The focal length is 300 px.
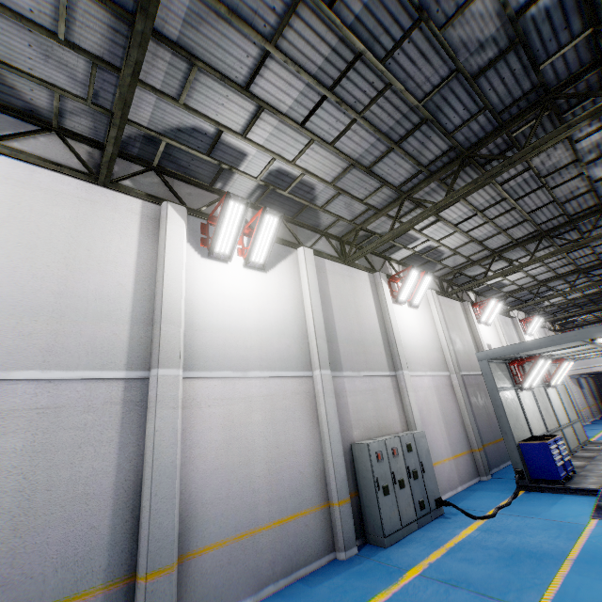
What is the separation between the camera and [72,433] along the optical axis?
15.5ft

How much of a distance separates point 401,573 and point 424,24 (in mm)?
10159

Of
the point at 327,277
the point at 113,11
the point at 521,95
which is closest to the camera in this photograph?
the point at 113,11

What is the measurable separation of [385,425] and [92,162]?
10.3 metres

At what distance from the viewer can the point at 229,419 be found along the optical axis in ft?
20.8

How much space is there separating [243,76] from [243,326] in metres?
5.20

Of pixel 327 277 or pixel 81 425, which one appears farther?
pixel 327 277

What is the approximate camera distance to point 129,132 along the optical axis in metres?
6.57

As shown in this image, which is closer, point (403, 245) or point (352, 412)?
point (352, 412)

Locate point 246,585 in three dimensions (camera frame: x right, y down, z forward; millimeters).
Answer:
(-981, 5159, 5457)

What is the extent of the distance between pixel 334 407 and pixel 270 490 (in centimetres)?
251

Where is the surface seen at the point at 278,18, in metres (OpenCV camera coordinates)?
(-0.37, -4.72, 5.02)

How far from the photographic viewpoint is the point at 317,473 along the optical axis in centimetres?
720

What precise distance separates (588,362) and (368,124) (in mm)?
29447

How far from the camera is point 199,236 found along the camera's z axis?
295 inches

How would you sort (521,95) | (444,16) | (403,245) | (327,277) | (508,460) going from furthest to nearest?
(508,460)
(403,245)
(327,277)
(521,95)
(444,16)

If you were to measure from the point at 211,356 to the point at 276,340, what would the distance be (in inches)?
71.7

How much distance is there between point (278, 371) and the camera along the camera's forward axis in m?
7.55

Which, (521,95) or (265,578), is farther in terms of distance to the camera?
(521,95)

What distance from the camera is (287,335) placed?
8133 millimetres

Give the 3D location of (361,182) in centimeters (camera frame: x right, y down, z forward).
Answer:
(178, -349, 882)

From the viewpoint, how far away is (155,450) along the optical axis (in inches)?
202

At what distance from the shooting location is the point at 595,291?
22.0m
